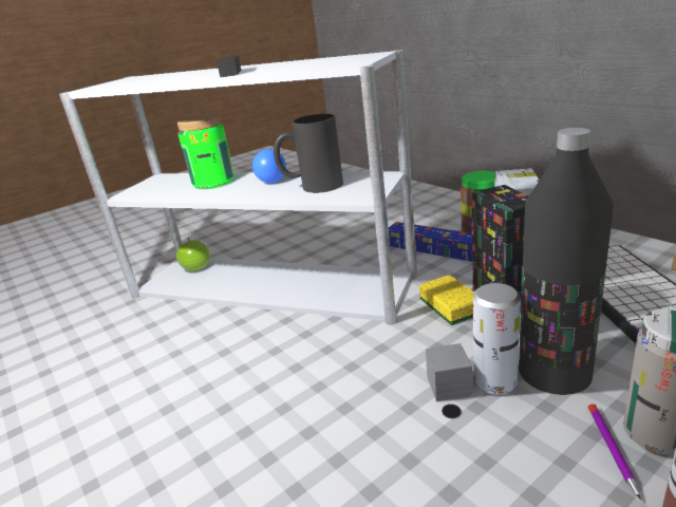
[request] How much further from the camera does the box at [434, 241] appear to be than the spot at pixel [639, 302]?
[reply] 232 millimetres
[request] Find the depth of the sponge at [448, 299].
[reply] 785 millimetres
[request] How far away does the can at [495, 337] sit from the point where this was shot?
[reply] 589 millimetres
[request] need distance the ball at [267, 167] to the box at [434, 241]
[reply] 348 millimetres
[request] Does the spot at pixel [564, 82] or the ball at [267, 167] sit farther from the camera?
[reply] The spot at pixel [564, 82]
